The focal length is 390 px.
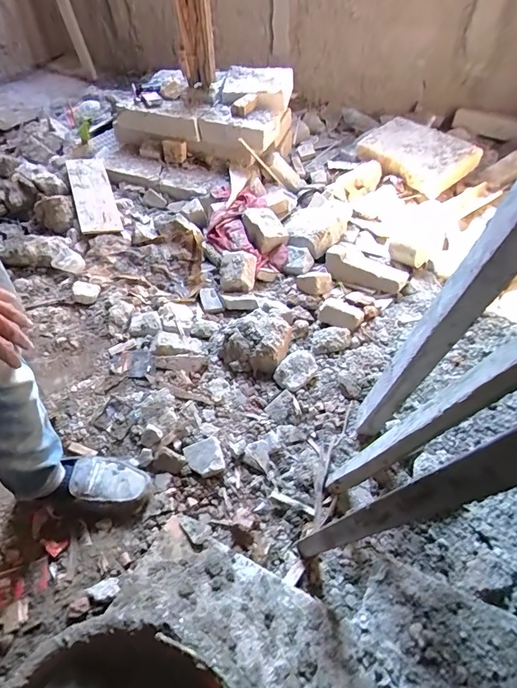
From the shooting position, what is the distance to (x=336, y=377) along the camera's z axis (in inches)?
38.13

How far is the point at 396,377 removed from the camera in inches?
26.56

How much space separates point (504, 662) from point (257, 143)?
60.76 inches

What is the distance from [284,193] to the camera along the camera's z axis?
1539mm

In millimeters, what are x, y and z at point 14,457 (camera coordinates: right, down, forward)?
(-392, 183, 629)

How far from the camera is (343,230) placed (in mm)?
1403

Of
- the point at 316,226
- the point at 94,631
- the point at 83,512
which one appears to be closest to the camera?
the point at 94,631

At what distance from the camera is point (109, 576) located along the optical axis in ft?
2.307

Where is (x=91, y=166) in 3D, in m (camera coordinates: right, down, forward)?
(-0.619, -0.658, 1.446)

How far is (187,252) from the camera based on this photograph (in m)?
1.261

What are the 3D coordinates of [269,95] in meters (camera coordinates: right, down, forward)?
(0.042, -0.990, 1.557)

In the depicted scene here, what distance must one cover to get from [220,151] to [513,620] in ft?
4.946

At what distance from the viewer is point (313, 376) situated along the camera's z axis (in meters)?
0.989

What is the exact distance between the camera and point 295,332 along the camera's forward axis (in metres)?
1.091

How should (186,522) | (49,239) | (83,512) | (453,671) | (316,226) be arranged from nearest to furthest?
(453,671) < (186,522) < (83,512) < (49,239) < (316,226)

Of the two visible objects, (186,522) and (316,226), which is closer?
(186,522)

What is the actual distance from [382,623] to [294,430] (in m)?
0.397

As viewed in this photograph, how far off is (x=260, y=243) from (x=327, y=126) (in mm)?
1171

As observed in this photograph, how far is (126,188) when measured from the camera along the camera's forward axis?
147.0 cm

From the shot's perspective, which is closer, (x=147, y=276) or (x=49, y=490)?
(x=49, y=490)

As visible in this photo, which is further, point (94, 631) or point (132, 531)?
point (132, 531)

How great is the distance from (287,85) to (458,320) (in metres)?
1.466

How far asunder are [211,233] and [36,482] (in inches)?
35.57
